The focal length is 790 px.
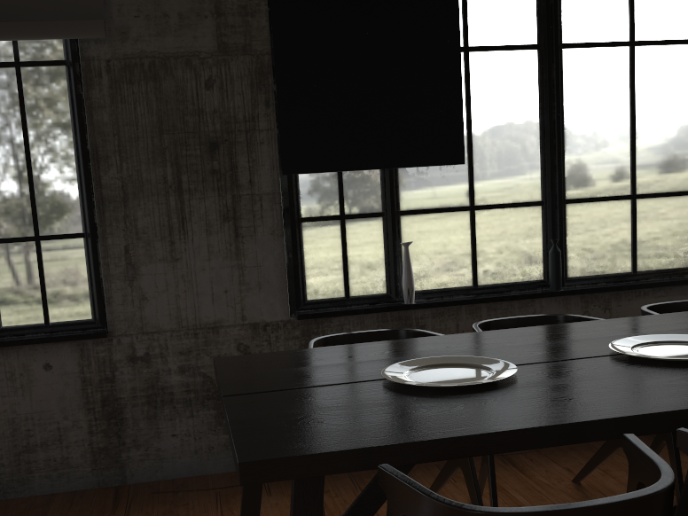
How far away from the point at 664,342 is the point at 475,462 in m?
1.86

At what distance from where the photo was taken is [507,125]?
5374 millimetres

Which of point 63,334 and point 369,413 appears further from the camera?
point 63,334

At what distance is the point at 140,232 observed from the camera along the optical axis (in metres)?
4.82

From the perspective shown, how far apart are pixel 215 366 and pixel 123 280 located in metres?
1.53

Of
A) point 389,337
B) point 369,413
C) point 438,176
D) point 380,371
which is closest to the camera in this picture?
point 369,413

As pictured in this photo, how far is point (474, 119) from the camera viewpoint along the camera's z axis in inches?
210

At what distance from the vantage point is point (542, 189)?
17.9ft

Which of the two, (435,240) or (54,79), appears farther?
(435,240)

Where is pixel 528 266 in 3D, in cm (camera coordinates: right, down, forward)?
(127, 6, 547)

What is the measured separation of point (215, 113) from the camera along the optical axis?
4.87 m

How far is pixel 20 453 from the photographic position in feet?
15.6

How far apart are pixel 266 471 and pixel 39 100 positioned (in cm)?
340

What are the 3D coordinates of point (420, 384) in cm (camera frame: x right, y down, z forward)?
(28, 47, 289)

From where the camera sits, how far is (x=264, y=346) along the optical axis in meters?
5.02

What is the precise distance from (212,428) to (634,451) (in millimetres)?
3295

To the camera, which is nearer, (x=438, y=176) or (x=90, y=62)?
(x=90, y=62)

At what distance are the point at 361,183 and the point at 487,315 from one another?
1230 millimetres

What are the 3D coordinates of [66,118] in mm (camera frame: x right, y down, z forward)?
(-1684, -847, 4791)

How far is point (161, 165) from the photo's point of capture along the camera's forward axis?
4.82 m

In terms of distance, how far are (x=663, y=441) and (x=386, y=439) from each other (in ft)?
8.35

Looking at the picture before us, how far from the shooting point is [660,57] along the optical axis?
557cm

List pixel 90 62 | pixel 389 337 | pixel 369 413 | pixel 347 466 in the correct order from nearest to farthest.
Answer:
1. pixel 347 466
2. pixel 369 413
3. pixel 389 337
4. pixel 90 62
